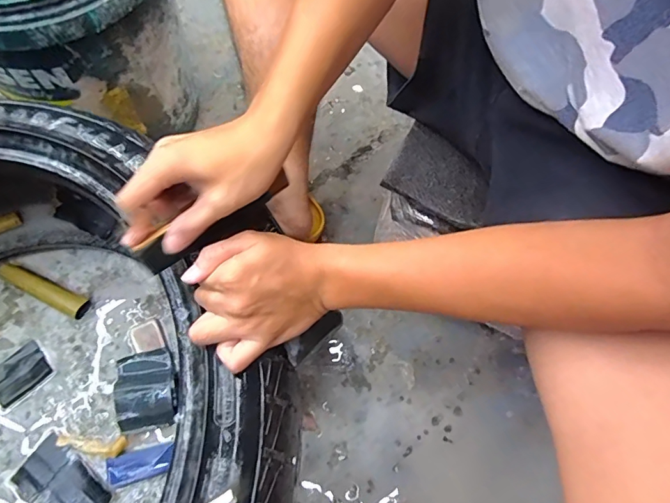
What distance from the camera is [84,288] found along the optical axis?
2.031 feet

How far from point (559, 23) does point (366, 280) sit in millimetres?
215

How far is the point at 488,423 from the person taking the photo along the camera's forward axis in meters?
0.570

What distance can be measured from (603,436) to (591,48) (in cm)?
23.5

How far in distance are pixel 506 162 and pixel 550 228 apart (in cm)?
11.1

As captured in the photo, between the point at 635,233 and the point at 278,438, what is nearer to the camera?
the point at 635,233

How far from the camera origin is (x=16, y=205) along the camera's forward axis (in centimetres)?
62.9

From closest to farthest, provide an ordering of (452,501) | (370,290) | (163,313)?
(370,290) < (452,501) < (163,313)

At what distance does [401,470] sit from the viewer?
0.545 meters

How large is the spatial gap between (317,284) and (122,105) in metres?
0.417

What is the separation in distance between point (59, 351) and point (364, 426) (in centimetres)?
42.6

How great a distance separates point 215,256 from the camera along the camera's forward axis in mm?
325

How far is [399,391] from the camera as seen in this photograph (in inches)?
22.89

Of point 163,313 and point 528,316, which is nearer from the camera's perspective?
point 528,316

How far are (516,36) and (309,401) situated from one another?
1.484 ft

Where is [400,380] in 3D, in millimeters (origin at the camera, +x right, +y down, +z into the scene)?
(86, 171, 587)

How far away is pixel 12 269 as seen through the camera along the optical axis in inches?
23.76

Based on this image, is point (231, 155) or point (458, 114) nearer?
point (231, 155)

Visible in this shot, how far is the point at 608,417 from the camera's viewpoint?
0.878ft

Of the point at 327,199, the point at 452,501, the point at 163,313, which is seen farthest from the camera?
the point at 327,199

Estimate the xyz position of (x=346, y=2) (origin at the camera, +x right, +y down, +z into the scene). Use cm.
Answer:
(0.7, -16.7, 29.5)

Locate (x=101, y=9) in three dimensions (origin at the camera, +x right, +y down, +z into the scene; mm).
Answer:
(-246, -255, 443)

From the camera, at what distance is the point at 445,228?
1.515 feet
